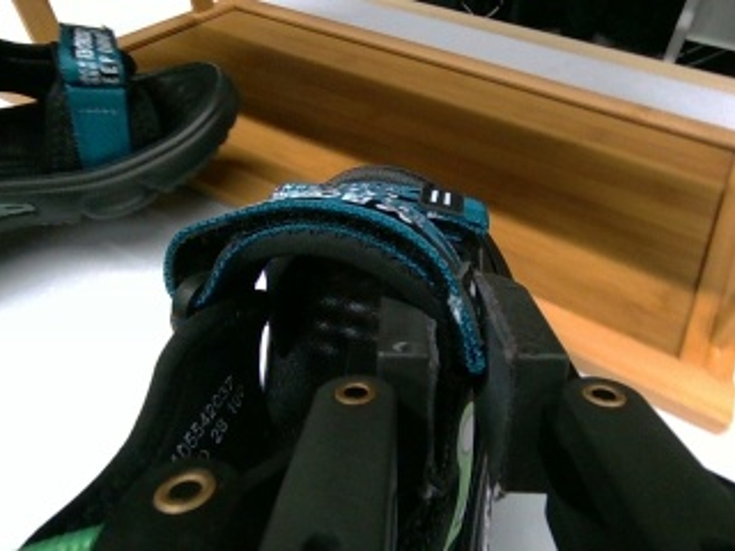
**Question:** Compute the depth of point <596, 138> in camera coordinates.
**Answer:** approx. 304 millimetres

**Question:** How much distance separates the camera from point <191, 76>?
**Answer:** approx. 238 millimetres

**Question:** Depth comparison between point <304, 129> and point <83, 379>: which is farther?
**Answer:** point <304, 129>

**Question:** Estimate, in the real 3D scene, the distance from point <304, 129> to point <387, 281>.
**Answer:** approx. 246 millimetres

